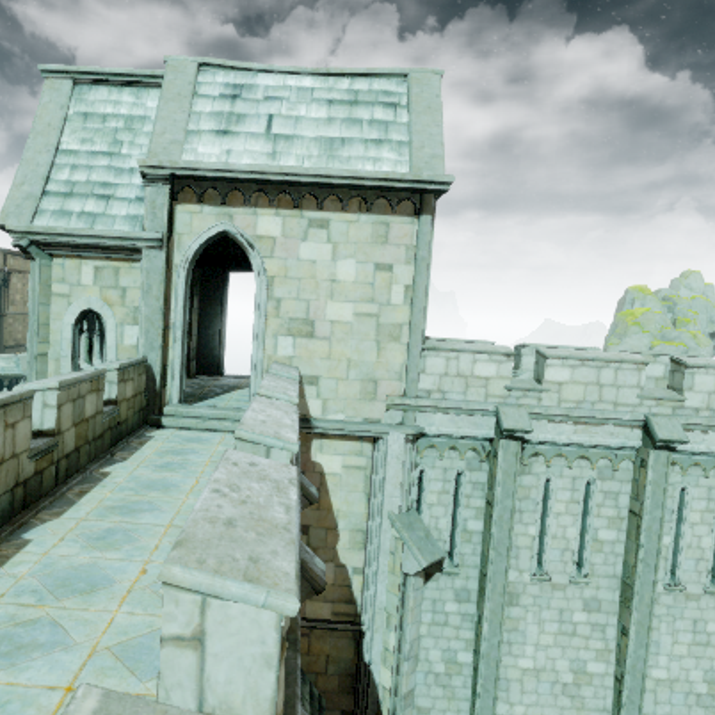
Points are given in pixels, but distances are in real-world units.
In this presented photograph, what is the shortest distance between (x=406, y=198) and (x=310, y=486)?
22.8 ft

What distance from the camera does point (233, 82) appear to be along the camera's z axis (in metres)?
13.3

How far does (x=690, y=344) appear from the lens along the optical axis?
52481 millimetres

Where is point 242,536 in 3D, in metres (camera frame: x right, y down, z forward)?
(-0.63, 0.96, 3.02)

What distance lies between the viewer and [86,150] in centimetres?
1331

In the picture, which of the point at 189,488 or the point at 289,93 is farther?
the point at 289,93

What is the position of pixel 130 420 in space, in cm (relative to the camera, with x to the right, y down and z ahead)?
(-476, 130, 1137)

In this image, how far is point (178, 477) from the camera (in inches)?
355

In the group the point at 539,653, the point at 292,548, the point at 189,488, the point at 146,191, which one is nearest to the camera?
the point at 292,548

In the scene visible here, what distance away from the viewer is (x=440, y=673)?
1439 centimetres

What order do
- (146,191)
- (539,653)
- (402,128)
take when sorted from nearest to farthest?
(146,191) → (402,128) → (539,653)

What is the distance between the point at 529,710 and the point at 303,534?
7006 mm

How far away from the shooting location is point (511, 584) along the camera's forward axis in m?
14.6

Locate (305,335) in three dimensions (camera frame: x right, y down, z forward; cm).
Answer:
(-129, -54, 1334)

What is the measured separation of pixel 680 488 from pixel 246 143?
13035 mm

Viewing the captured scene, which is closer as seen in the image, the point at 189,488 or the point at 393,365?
the point at 189,488

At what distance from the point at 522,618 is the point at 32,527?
39.6 feet

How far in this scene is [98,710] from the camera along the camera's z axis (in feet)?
5.13

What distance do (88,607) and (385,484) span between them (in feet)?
29.9

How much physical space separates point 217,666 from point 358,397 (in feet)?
36.3

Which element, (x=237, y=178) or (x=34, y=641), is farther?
(x=237, y=178)

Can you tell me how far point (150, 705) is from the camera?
5.42 ft

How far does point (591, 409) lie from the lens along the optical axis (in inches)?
554
